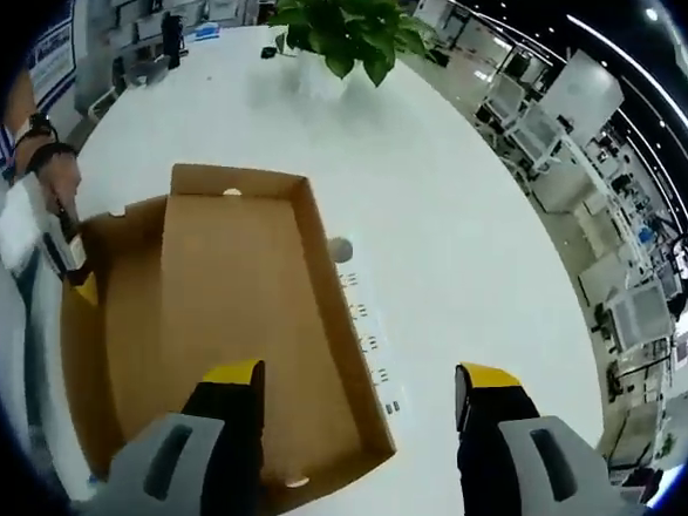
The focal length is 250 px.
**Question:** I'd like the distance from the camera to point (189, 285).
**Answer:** about 0.178 metres

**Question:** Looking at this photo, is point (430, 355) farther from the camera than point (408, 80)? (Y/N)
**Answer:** N

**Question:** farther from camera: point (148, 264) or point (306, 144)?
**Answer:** point (306, 144)

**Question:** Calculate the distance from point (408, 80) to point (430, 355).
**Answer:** about 0.949 metres

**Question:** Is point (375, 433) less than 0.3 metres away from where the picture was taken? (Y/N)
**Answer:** Y

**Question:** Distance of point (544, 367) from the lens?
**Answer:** about 0.309 metres

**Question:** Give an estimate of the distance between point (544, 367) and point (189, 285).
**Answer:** about 0.546 metres

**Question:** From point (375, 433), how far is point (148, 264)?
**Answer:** about 0.321 metres

